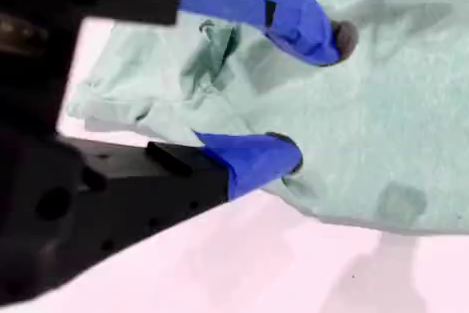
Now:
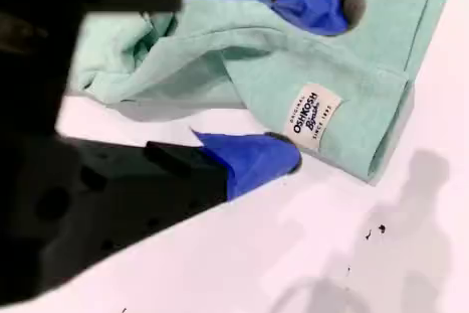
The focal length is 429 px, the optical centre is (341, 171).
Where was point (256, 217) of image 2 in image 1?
[321, 302]
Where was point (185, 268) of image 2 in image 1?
out of view
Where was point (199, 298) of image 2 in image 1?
out of view
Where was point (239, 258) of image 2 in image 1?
out of view
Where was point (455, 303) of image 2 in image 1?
out of view
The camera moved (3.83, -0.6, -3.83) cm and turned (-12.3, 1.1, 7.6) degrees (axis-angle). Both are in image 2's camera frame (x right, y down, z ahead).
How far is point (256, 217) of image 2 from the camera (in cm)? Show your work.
Same point in image 1: (321, 302)
Lens distortion: too large to triangulate
Depth by eye ≈ 22.7 cm
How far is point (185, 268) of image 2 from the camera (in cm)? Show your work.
Same point in image 1: out of view, so can't triangulate
Depth by eye ≈ 25.5 cm
